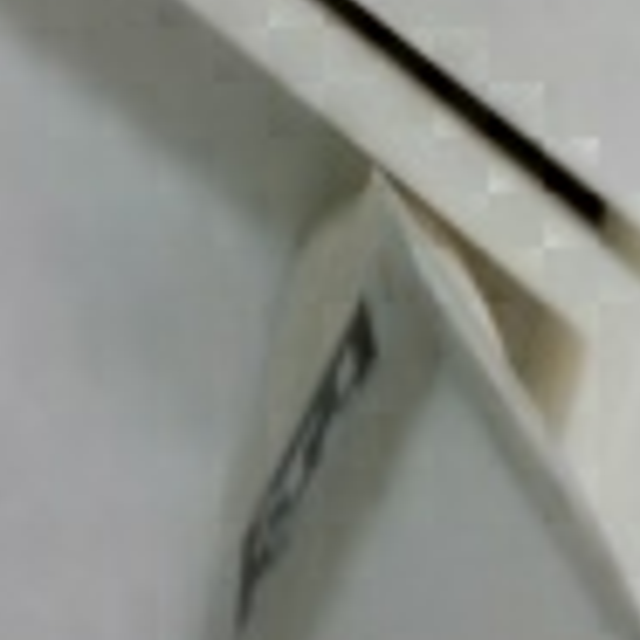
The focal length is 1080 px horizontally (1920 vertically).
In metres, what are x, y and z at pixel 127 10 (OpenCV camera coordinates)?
(-0.028, -0.025, 0.156)

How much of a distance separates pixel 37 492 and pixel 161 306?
0.081 feet

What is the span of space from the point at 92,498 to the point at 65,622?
12 mm

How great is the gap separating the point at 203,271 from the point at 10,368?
3.0 cm

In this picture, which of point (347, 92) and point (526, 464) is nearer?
point (526, 464)

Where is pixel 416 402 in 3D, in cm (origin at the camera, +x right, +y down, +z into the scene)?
(0.7, 0.3, 7.7)

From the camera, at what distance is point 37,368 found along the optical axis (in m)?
0.16

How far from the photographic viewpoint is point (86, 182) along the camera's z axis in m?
0.16

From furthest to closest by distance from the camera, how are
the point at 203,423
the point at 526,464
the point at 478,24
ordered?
the point at 203,423, the point at 478,24, the point at 526,464

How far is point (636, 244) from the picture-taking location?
13.6cm

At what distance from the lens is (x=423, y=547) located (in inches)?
2.99

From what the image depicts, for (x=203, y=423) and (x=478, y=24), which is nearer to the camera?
(x=478, y=24)

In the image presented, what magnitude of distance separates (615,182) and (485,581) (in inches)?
2.62

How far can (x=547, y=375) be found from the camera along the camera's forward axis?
14.2cm

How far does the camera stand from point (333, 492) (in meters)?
0.09

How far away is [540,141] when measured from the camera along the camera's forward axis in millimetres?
134

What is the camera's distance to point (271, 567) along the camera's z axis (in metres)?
0.10

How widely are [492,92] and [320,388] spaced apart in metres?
0.05

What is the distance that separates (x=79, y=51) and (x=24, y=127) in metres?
0.01

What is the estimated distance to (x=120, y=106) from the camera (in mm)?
158

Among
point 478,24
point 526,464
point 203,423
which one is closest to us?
point 526,464

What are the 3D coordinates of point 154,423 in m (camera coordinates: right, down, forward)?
(-0.025, 0.009, 0.163)

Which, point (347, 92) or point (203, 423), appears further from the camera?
point (203, 423)
